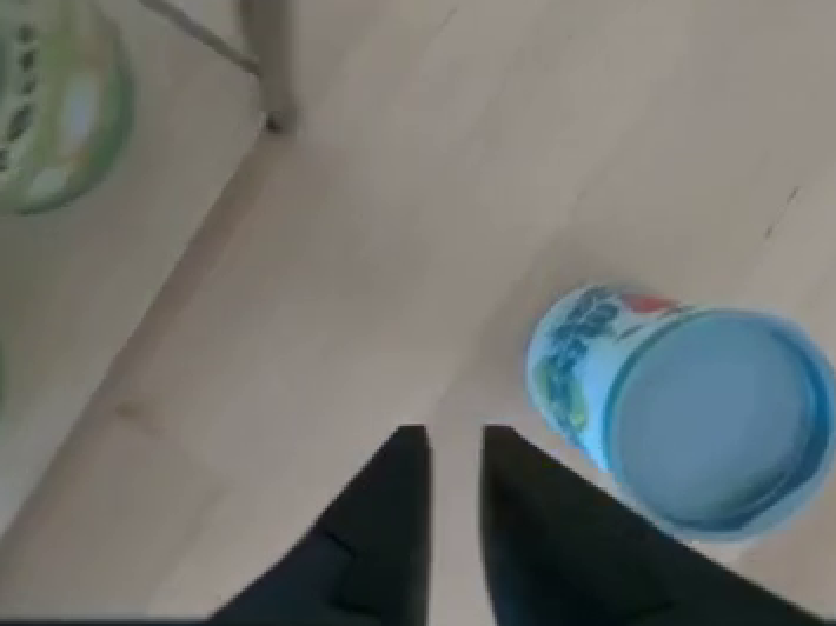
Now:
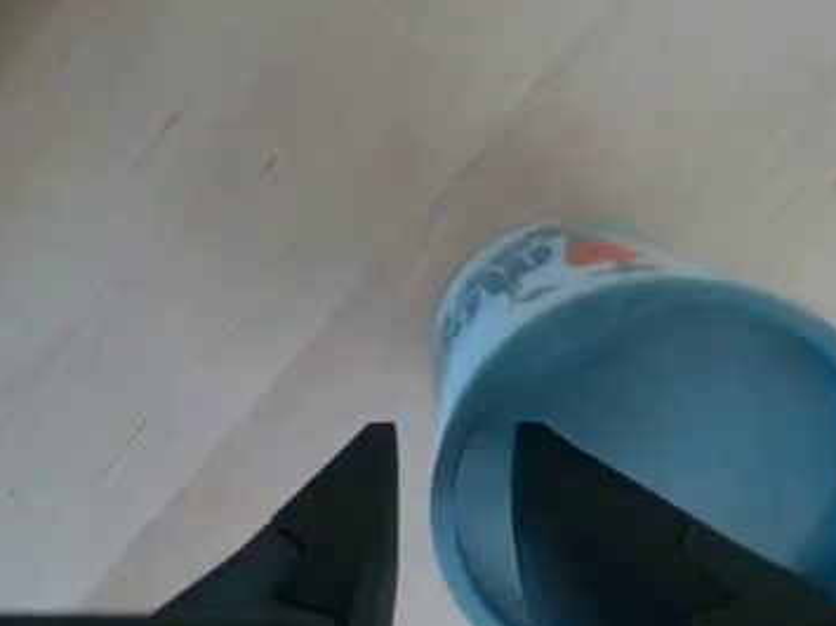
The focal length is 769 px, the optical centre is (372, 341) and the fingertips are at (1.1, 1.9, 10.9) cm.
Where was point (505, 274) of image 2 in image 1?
[591, 323]
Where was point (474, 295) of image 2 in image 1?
[573, 339]
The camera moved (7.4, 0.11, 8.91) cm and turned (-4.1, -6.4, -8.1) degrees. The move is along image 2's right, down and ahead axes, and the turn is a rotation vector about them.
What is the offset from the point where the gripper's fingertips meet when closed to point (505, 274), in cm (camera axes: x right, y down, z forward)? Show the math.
Same point in image 1: (591, 323)
Lens distortion: small
With the camera's turn undone = (591, 323) rotated by (4.1, 6.4, 8.1) degrees = (692, 305)
Parallax in x = 692 − 505 = 187 px
Pixels from centre = 692 − 372 = 320 px
Depth = (focal length × move right − pixels from centre × move ahead) / parallax = (769 × 7.4 − 320 × 8.91) / 187 = (5690.6 − 2851.2) / 187 = 2839.4 / 187 = 15.2 cm
Right of the camera = (x − centre x) × depth / focal length = (505 − 372) × 15.2 / 769 = 2.6 cm
Down from the camera = (y − centre y) × depth / focal length = (274 − 341) × 15.2 / 769 = -1.3 cm
From the fingertips = (right, down, depth) − fingertips = (2.6, -1.3, 15.2) − (1.1, 1.9, 10.9) = (1.5, -3.2, 4.3) cm
Would the fingertips close on that exact spot? no
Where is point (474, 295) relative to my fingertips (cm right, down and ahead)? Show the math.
Same point in image 1: (573, 339)
Lens distortion: small
With the camera's turn undone = (573, 339) rotated by (4.1, 6.4, 8.1) degrees = (670, 319)
Parallax in x = 670 − 474 = 196 px
Pixels from centre = 670 − 372 = 298 px
Depth = (focal length × move right − pixels from centre × move ahead) / parallax = (769 × 7.4 − 298 × 8.91) / 196 = (5690.6 − 2655.18) / 196 = 3035.42 / 196 = 15.5 cm
Right of the camera = (x − centre x) × depth / focal length = (474 − 372) × 15.5 / 769 = 2.1 cm
Down from the camera = (y − centre y) × depth / focal length = (295 − 341) × 15.5 / 769 = -0.9 cm
From the fingertips = (right, down, depth) − fingertips = (2.1, -0.9, 15.5) − (1.1, 1.9, 10.9) = (1.0, -2.8, 4.6) cm
Would the fingertips close on that exact spot? no
